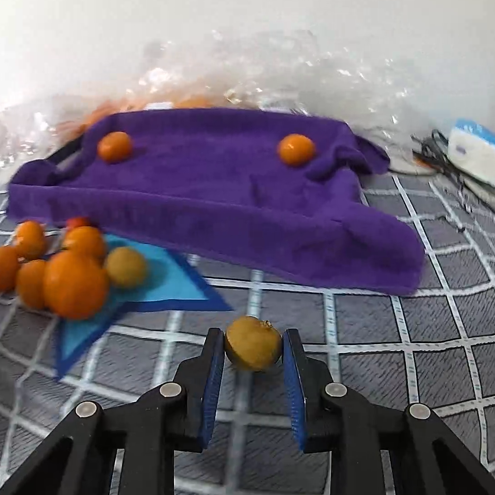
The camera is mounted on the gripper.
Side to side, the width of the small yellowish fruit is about 2.3 centimetres.
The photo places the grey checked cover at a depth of 12.6 centimetres.
